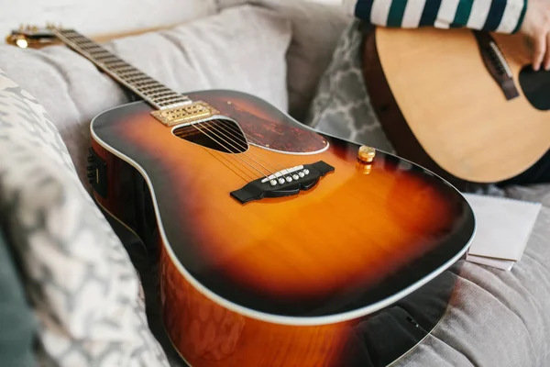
### Tell me the distance from the viewpoint to the guitar pickguard. Measure in centimeters.
about 117.4 centimetres

### Is the grey pillow @ (347, 95) less than 60 centimetres away from where the picture was taken?
no

### Give me the range from the camera to the acoustic guitar @ (459, 101). Measure in centimeters.
about 131.0 centimetres

### How far from the camera would you say the surface at (329, 150) is? Measure in centimeters.
about 111.3 centimetres

### Which one is closer up, the surface at (357, 157) or the surface at (27, 203)?
the surface at (27, 203)

### I'd like the distance from the camera to the surface at (239, 171). Measure in centimeters.
about 103.0 centimetres

### What is the true 3D distance from the guitar pickguard @ (262, 122) to the acoustic guitar @ (459, 101)? Measure in centimeters.
about 39.1 centimetres

